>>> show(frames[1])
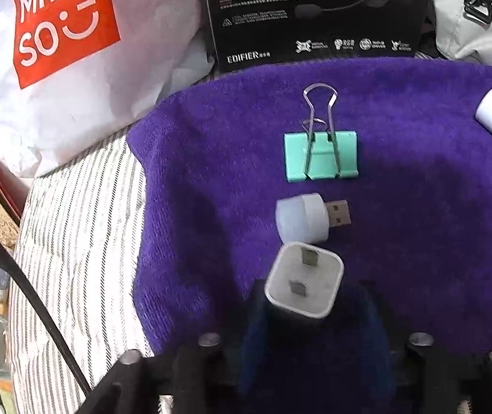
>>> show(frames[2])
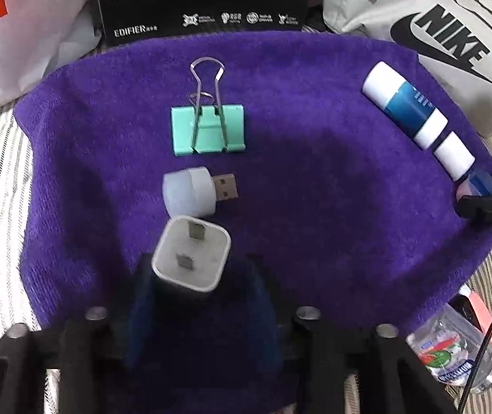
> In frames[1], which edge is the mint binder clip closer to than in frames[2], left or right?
right
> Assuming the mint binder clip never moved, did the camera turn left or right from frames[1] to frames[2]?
right
